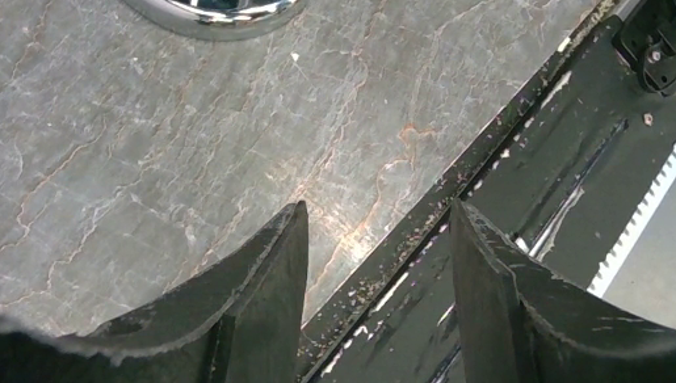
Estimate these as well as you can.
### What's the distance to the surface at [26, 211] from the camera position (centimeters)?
It's about 31.1 cm away.

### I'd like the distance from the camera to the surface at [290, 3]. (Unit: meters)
It's about 0.348 m away.

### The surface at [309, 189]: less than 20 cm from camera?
no

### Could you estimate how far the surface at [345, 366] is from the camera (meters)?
Estimated at 0.348 m.

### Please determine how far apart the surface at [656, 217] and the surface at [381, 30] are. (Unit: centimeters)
Somewhere around 26.3 cm.

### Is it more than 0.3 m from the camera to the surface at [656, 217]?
yes

